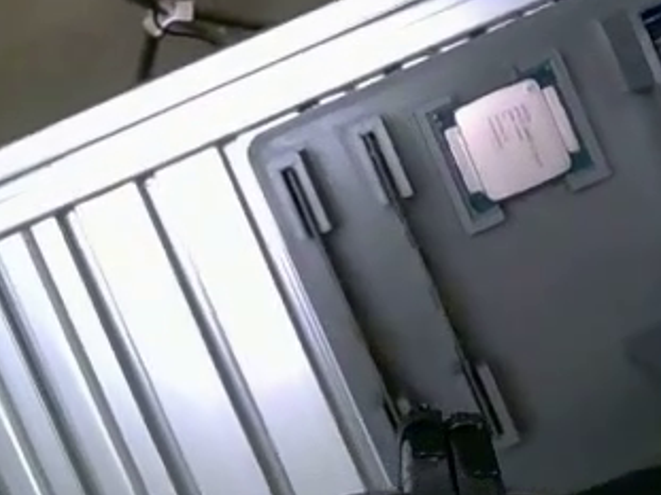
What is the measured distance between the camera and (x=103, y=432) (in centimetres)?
38.5

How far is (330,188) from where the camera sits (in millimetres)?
355

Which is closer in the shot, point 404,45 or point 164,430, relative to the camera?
point 404,45

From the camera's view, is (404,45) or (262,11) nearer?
(404,45)

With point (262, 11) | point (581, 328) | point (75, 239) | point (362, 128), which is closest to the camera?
point (362, 128)

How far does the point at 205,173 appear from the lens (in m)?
0.371

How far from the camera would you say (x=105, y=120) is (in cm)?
36.9

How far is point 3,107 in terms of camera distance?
127.8cm

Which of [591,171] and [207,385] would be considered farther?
[207,385]

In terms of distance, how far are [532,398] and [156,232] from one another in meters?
0.179

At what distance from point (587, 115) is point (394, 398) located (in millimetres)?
144

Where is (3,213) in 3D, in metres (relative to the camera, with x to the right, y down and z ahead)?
(-0.145, -0.016, 0.377)

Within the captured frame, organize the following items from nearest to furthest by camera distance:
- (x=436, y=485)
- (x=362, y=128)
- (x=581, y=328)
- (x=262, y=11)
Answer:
(x=436, y=485)
(x=362, y=128)
(x=581, y=328)
(x=262, y=11)

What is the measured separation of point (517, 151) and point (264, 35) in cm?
12.0

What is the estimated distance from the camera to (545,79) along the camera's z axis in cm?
33.6

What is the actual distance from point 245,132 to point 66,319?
0.379 ft

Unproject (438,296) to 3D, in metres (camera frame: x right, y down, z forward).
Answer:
(0.045, 0.020, 0.345)

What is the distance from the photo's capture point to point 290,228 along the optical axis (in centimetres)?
34.7

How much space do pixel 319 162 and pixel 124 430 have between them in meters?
0.149

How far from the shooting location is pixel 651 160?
34.6 cm

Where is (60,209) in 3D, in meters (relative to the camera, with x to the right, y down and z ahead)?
(-0.119, -0.017, 0.375)

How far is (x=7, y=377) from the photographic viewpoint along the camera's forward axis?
15.17 inches

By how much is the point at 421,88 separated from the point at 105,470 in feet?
0.724
